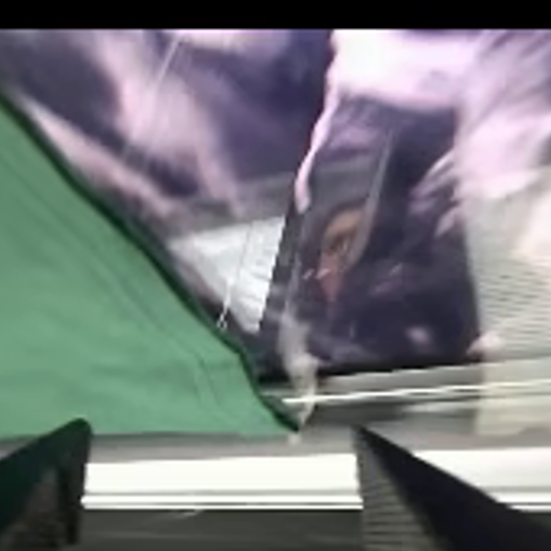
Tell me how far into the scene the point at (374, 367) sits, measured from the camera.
Estimated at 25.3 centimetres.
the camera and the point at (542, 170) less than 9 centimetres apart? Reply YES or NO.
NO
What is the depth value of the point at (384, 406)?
That's 26.7 centimetres.
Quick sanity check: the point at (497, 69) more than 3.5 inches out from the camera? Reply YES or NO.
YES
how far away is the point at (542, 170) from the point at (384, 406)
My estimate is 11.0 centimetres.
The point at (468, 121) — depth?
Its depth is about 18.0 centimetres.
